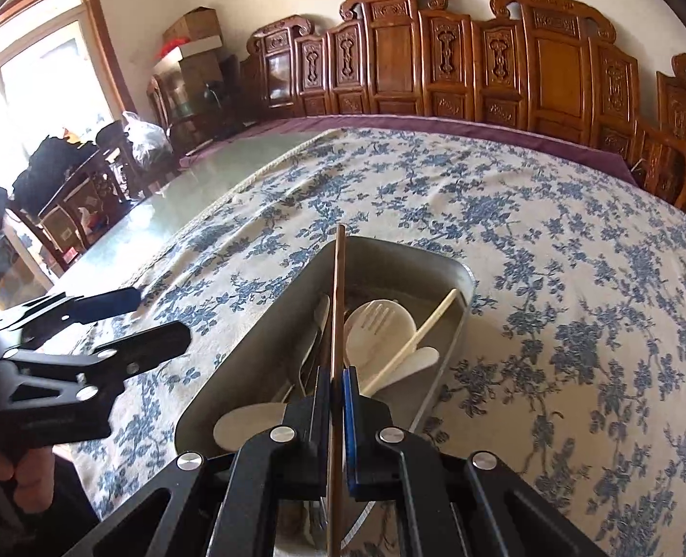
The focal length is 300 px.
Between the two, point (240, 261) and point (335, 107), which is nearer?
point (240, 261)

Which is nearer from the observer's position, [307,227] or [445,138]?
[307,227]

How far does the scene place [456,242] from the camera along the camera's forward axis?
29.9 cm

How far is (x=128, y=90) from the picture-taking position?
1.335m

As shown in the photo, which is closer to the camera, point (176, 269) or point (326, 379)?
point (326, 379)

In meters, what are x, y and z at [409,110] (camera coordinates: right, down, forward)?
(0.294, -0.747, 1.145)

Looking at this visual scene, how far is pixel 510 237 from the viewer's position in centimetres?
28.9

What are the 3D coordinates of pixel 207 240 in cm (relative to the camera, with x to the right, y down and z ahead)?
(-19.4, -5.8, 39.8)

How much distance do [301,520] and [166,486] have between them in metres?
0.131

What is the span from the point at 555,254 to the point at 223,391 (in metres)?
0.335

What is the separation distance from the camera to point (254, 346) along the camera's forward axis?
192mm

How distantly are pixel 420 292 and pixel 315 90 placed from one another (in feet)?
4.973

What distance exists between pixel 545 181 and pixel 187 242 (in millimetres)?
566

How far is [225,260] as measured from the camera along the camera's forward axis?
0.354 metres

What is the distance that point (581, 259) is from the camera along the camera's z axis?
0.249 m

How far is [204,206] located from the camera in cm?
50.5

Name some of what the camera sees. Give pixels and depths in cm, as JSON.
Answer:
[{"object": "cream chopstick", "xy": [426, 327], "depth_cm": 19.7}, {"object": "thin brown chopstick", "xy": [338, 316], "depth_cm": 14.1}, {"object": "tabletop", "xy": [555, 268], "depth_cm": 24.8}, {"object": "metal tray", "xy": [250, 334], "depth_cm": 18.7}]

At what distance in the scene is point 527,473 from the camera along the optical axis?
13.1 cm
